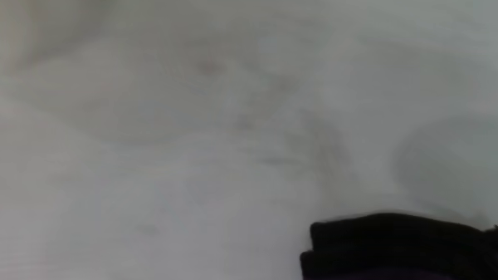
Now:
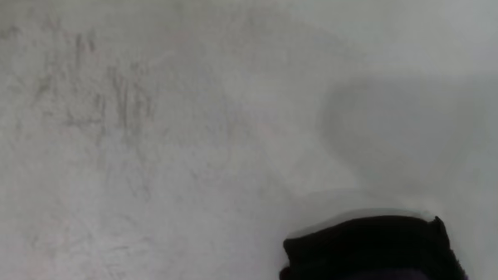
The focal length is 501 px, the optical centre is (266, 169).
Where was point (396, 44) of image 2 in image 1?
out of view
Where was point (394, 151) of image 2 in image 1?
out of view
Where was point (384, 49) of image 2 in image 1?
out of view
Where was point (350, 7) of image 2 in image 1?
out of view
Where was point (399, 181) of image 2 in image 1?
out of view
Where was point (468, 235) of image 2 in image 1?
out of view
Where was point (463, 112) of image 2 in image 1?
out of view
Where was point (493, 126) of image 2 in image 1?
out of view
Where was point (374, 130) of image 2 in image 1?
out of view
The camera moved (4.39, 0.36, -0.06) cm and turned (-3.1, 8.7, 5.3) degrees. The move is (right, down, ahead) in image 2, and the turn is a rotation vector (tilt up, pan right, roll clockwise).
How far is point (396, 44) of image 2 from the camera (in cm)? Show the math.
In image 1: out of view, so can't triangulate
Depth ≈ 23.1 cm
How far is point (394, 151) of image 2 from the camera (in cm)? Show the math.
In image 1: out of view, so can't triangulate
Depth ≈ 22.9 cm
